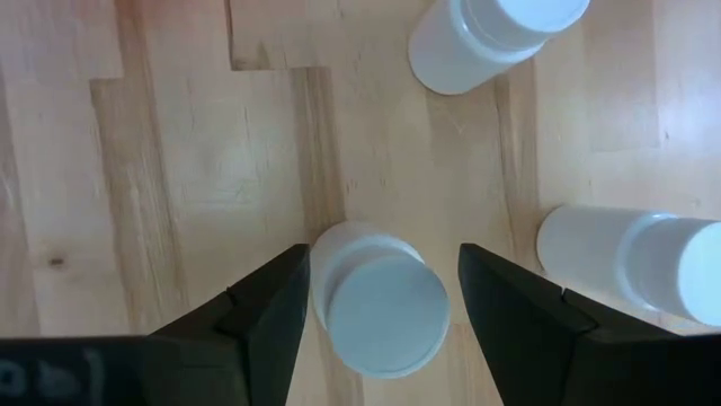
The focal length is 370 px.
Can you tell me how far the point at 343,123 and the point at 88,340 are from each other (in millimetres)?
143

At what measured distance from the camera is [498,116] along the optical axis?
0.598 feet

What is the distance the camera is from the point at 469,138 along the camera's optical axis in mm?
180

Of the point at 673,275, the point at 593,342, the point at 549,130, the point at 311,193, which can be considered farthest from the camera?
the point at 549,130

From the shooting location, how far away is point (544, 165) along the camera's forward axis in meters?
0.188

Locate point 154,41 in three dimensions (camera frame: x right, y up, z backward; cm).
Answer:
(-8.5, 6.8, -15.3)

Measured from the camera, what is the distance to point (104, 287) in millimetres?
153

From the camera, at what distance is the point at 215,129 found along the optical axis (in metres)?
0.159

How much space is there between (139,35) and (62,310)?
0.390ft

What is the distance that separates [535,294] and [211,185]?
0.440ft

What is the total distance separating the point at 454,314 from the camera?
182 mm

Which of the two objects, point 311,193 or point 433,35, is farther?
point 311,193

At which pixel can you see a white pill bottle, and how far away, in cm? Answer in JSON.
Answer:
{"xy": [377, 299], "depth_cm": 9.6}

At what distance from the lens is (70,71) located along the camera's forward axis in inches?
5.84

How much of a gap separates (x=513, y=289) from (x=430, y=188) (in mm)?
105

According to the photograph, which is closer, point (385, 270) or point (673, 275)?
point (385, 270)

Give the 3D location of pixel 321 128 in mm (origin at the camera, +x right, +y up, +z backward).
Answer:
(-16, 34, -167)

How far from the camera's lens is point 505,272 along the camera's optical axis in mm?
83
